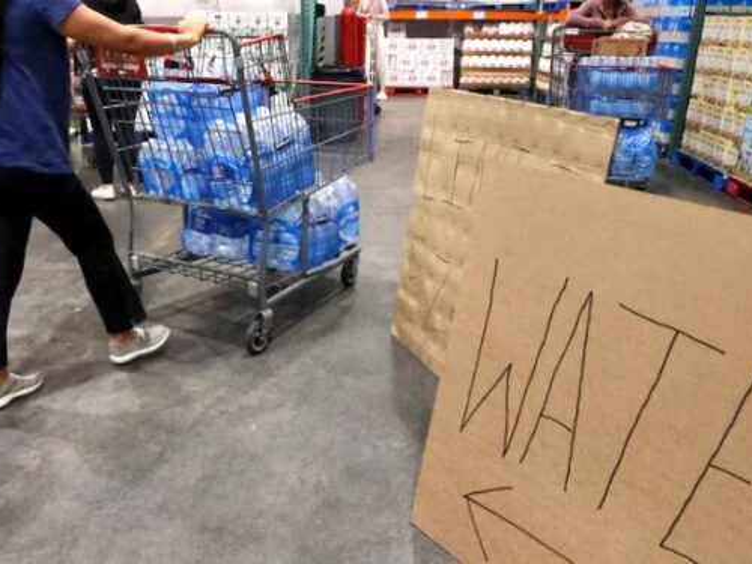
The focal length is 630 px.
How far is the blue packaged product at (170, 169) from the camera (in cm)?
256.2
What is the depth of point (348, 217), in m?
3.109
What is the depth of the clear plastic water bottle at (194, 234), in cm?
285.8
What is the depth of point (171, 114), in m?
2.475
